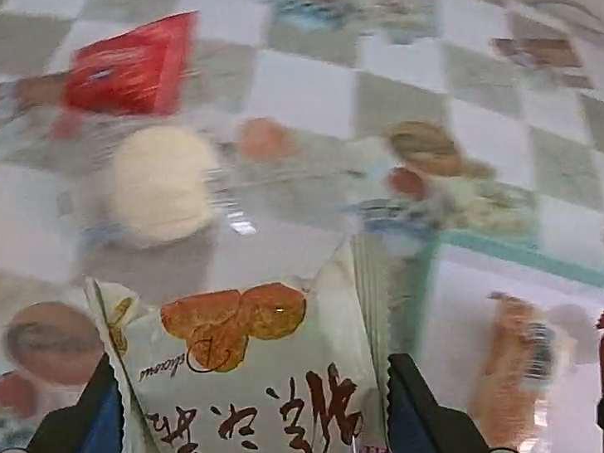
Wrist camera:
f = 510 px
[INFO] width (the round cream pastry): 4.7 cm.
